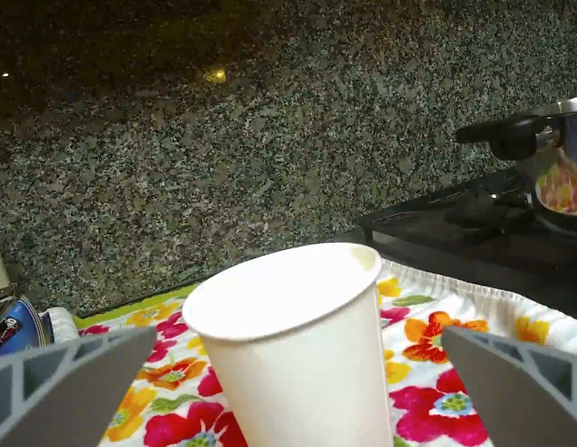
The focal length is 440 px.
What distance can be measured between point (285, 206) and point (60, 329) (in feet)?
1.19

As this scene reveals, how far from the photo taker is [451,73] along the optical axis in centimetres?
74.7

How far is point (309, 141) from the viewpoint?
2.241 feet

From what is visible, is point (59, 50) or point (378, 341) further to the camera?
point (59, 50)

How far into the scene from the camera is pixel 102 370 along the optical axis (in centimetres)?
9.0

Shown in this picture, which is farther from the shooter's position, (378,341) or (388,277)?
(388,277)

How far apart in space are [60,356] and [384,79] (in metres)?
0.71

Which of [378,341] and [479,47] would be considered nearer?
[378,341]

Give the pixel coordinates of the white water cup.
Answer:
(301,391)

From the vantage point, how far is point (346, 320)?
0.15 m

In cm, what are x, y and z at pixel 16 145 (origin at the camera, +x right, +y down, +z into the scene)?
(-36.8, -10.5, 56.3)

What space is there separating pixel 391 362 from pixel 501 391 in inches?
8.76

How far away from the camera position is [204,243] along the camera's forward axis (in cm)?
65.1

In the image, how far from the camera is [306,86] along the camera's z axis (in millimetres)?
673

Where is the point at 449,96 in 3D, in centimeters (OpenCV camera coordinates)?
(28.4, -22.3, 75.0)

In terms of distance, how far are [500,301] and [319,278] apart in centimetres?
16.8

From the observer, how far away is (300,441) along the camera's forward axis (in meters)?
0.16

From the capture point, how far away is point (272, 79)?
656 millimetres
